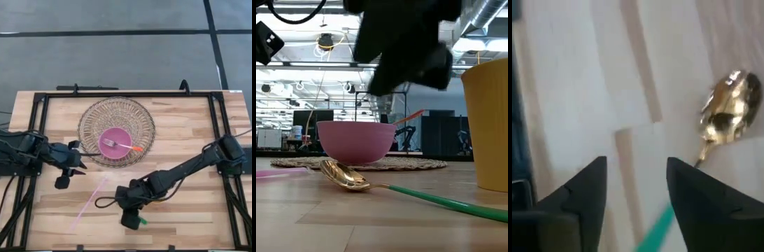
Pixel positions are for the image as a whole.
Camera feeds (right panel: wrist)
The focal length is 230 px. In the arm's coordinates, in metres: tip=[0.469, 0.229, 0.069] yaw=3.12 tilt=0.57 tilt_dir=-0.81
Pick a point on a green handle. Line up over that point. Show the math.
Green handle: at (661, 227)
Going straight down, the gripper lands at: (668, 153)
Gap right in the image ≈ -0.006 m
Gap up in the image ≈ -0.057 m
Image right, in the arm's axes = (cos(yaw), sin(yaw)) = (cos(3.12), sin(3.12)) = (-1.000, 0.022)
Image up, in the arm's axes = (-sin(yaw), cos(yaw)) = (-0.022, -1.000)
Move = gap right · image right + gap up · image up = -0.006 · (-1.000, 0.022) + (-0.057) · (-0.022, -1.000) = (0.007, 0.057) m
Target = tip + move = (0.469, 0.229) + (0.007, 0.057) = (0.476, 0.286) m
Length of the move = √(0.007² + 0.057²) = 0.057 m
Lined up before the move (within 0.02 m)? 0.057 ≥ 0.02, so no
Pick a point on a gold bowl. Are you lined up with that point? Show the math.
Gold bowl: at (731, 115)
Going straight down, the gripper lands at: (668, 153)
Gap right in the image ≈ 0.043 m
Gap up in the image ≈ 0.028 m
Image right, in the arm's axes = (cos(yaw), sin(yaw)) = (cos(3.12), sin(3.12)) = (-1.000, 0.022)
Image up, in the arm's axes = (-sin(yaw), cos(yaw)) = (-0.022, -1.000)
Move = gap right · image right + gap up · image up = 0.043 · (-1.000, 0.022) + 0.028 · (-0.022, -1.000) = (-0.044, -0.027) m
Target = tip + move = (0.469, 0.229) + (-0.044, -0.027) = (0.425, 0.202) m
Length of the move = √((-0.044)² + (-0.027)²) = 0.052 m
Lined up (within 0.02 m)? 0.052 ≥ 0.02, so no
